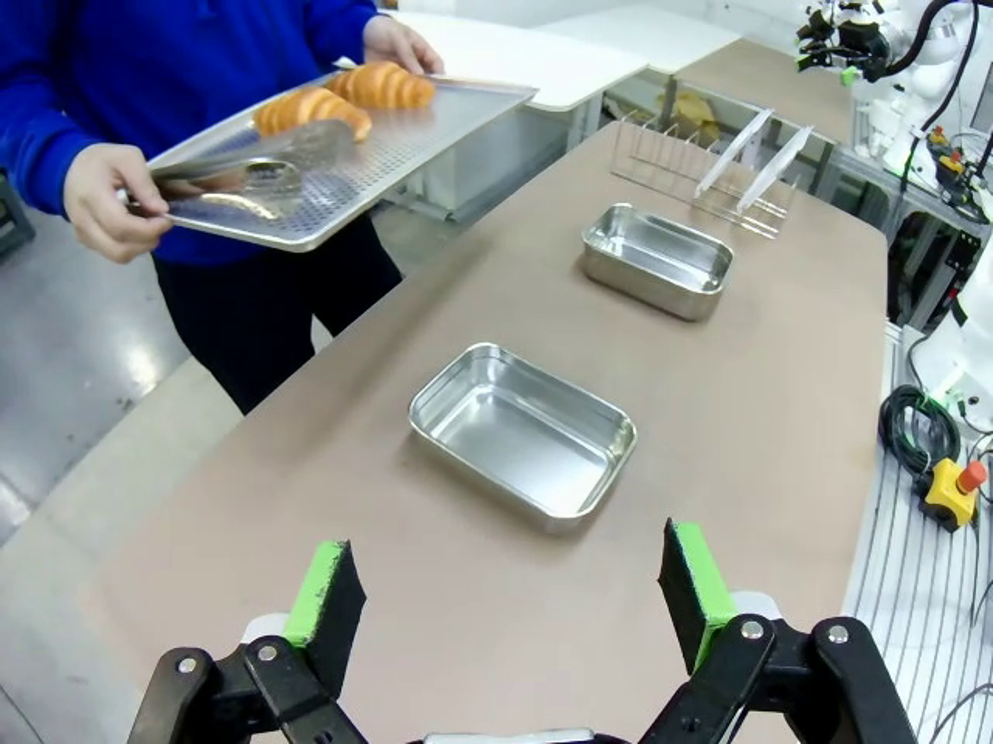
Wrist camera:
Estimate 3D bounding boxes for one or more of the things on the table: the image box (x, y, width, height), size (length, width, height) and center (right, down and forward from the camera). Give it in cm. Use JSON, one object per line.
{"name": "rectangular metal tray", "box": [410, 343, 226, 190], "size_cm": [18.9, 13.2, 3.7], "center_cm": [2.0, 5.8, 52.0]}

